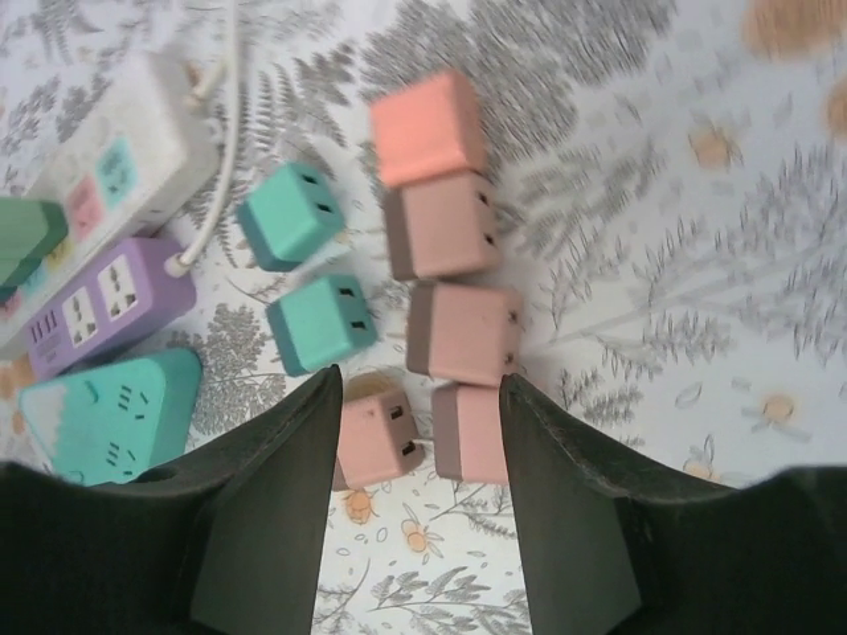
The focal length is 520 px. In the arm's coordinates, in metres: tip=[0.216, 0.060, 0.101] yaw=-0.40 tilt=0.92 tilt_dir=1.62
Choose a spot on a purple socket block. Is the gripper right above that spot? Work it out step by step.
Purple socket block: pixel (122, 298)
Where the gripper would land: (518, 350)
Error right in the picture ≈ -0.253 m
Error up in the picture ≈ 0.017 m
Picture right, in the arm's axes = (cos(yaw), sin(yaw)) = (cos(-0.40), sin(-0.40)) = (0.921, -0.389)
Picture up, in the arm's axes = (-sin(yaw), cos(yaw)) = (0.389, 0.921)
Move = error right × picture right + error up × picture up = -0.253 × (0.921, -0.389) + 0.017 × (0.389, 0.921) = (-0.226, 0.114) m
Goal = tip + move = (0.216, 0.060) + (-0.226, 0.114) = (-0.010, 0.174) m
Length of the move = √((-0.226)² + 0.114²) = 0.253 m
Lined up (within 0.02 m)? 0.253 ≥ 0.02, so no
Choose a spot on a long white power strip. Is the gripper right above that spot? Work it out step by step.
Long white power strip: pixel (142, 151)
Where the gripper would land: (518, 350)
Error right in the picture ≈ -0.226 m
Error up in the picture ≈ 0.104 m
Picture right, in the arm's axes = (cos(yaw), sin(yaw)) = (cos(-0.40), sin(-0.40)) = (0.921, -0.389)
Picture up, in the arm's axes = (-sin(yaw), cos(yaw)) = (0.389, 0.921)
Move = error right × picture right + error up × picture up = -0.226 × (0.921, -0.389) + 0.104 × (0.389, 0.921) = (-0.168, 0.184) m
Goal = tip + move = (0.216, 0.060) + (-0.168, 0.184) = (0.048, 0.244) m
Length of the move = √((-0.168)² + 0.184²) = 0.249 m
Lined up (within 0.02 m)? 0.249 ≥ 0.02, so no
